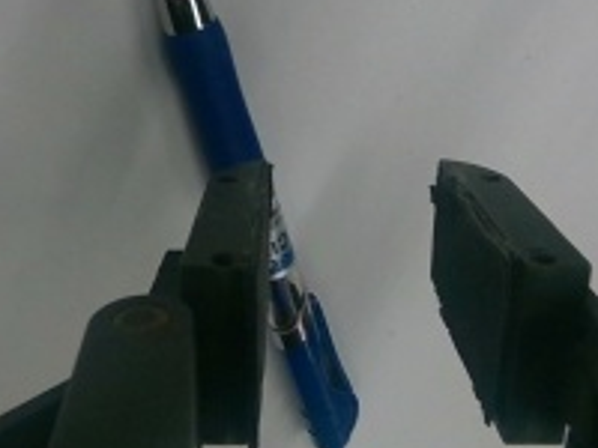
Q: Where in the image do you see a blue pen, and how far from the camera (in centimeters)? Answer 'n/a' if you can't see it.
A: (x=219, y=112), 12 cm
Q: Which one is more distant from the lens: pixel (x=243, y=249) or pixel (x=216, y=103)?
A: Pixel (x=216, y=103) is more distant.
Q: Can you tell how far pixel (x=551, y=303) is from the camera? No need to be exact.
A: About 7 cm.
